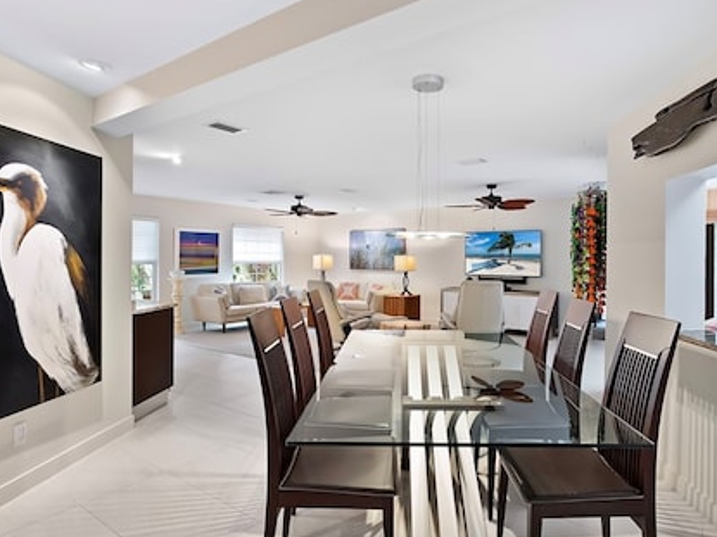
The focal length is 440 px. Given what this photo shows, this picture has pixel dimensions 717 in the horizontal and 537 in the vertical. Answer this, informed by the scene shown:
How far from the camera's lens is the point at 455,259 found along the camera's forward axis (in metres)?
8.49

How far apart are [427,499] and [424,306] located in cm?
670

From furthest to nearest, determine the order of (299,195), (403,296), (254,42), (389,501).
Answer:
1. (403,296)
2. (299,195)
3. (254,42)
4. (389,501)

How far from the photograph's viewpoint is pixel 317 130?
11.8 ft

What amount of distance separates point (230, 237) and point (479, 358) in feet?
23.5

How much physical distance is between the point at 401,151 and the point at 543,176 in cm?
224

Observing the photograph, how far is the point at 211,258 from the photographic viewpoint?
873 cm

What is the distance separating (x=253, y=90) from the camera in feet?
7.52

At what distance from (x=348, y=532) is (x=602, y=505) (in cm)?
117

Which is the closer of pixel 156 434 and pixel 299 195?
pixel 156 434

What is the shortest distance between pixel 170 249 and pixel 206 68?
642cm

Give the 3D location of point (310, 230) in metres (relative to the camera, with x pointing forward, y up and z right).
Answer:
(10.27, 0.90, -1.06)

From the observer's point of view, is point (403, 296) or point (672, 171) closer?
point (672, 171)

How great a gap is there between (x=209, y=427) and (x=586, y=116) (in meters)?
3.66

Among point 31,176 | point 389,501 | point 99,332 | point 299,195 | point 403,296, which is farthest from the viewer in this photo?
point 403,296

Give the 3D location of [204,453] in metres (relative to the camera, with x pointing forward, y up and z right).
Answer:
(3.06, -1.23, -1.01)

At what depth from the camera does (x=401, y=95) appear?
9.03ft

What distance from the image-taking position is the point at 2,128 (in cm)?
235

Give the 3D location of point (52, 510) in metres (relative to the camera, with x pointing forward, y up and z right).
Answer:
(2.42, -1.24, -1.55)

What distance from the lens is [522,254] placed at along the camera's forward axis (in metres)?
7.70

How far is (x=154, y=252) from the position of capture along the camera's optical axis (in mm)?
7834

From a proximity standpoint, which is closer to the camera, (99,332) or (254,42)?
(254,42)

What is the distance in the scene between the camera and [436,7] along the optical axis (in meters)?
1.49
